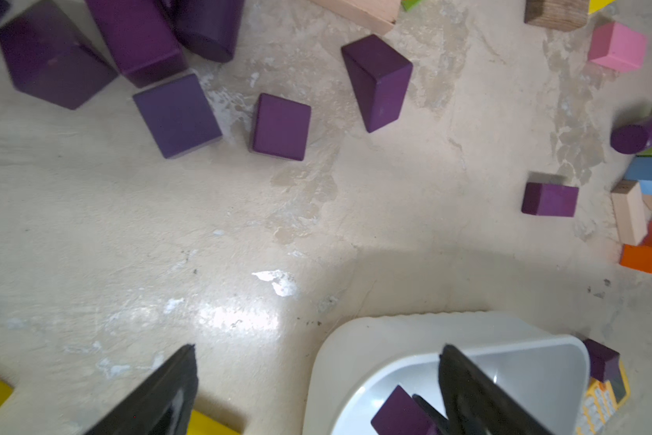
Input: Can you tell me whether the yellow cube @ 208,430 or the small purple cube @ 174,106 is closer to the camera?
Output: small purple cube
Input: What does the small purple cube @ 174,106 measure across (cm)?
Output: 3.0
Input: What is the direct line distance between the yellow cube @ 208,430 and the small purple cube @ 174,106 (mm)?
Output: 184
